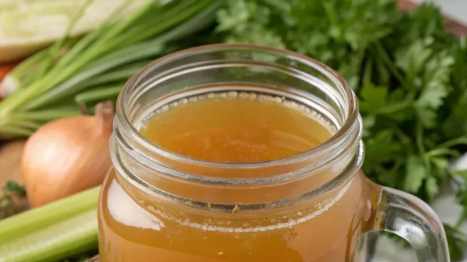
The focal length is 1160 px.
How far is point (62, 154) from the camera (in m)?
0.454
